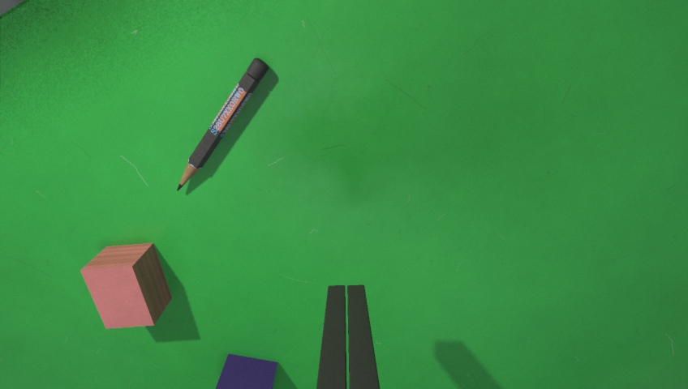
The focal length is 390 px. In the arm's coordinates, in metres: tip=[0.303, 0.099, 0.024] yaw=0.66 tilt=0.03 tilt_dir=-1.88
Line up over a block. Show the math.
Block: pixel (127, 285)
Spot straight below the gripper: (347, 220)
Error right in the picture ≈ -0.123 m
Error up in the picture ≈ -0.027 m
Picture right, in the arm's axes = (cos(yaw), sin(yaw)) = (cos(0.66), sin(0.66)) = (0.790, 0.613)
Picture up, in the arm's axes = (-sin(yaw), cos(yaw)) = (-0.613, 0.790)
Move = error right × picture right + error up × picture up = -0.123 × (0.790, 0.613) + (-0.027) × (-0.613, 0.790) = (-0.081, -0.097) m
Target = tip + move = (0.303, 0.099) + (-0.081, -0.097) = (0.222, 0.002) m
Distance to move = √((-0.081)² + (-0.097)²) = 0.126 m
Lined up before the move (within 0.02 m)? 0.126 ≥ 0.02, so no
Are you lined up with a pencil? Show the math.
Pencil: pixel (225, 118)
Spot straight below the gripper: (347, 220)
Error right in the picture ≈ -0.061 m
Error up in the picture ≈ 0.062 m
Picture right, in the arm's axes = (cos(yaw), sin(yaw)) = (cos(0.66), sin(0.66)) = (0.790, 0.613)
Picture up, in the arm's axes = (-sin(yaw), cos(yaw)) = (-0.613, 0.790)
Move = error right × picture right + error up × picture up = -0.061 × (0.790, 0.613) + 0.062 × (-0.613, 0.790) = (-0.086, 0.012) m
Target = tip + move = (0.303, 0.099) + (-0.086, 0.012) = (0.217, 0.111) m
Distance to move = √((-0.086)² + 0.012²) = 0.087 m
Lined up (within 0.02 m)? 0.087 ≥ 0.02, so no
